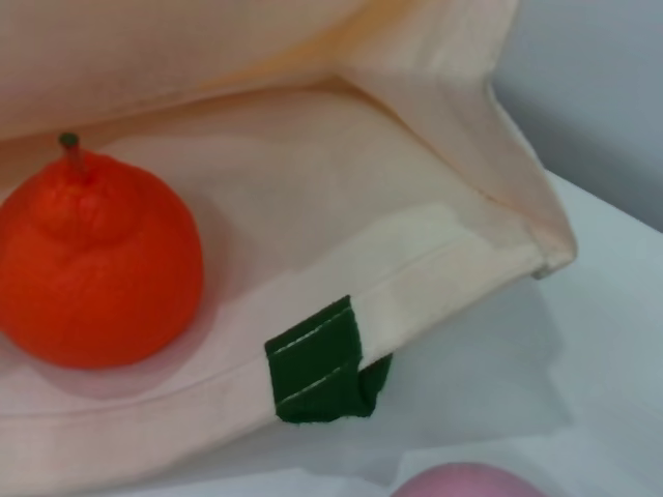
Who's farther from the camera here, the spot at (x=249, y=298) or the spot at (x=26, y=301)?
The spot at (x=249, y=298)
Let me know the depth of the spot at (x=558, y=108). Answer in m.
0.385 m
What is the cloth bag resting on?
A white surface
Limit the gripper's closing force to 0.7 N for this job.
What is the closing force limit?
The closing force limit is 0.7 N.
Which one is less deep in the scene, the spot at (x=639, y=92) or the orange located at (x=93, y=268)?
The orange located at (x=93, y=268)
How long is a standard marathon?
A standard marathon is about 42.2 kilometres long.
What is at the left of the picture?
An orange-red citrus fruit with a stem
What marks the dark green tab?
Two pale lines of stitching run across it.
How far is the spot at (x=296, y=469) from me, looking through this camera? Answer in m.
0.255 m
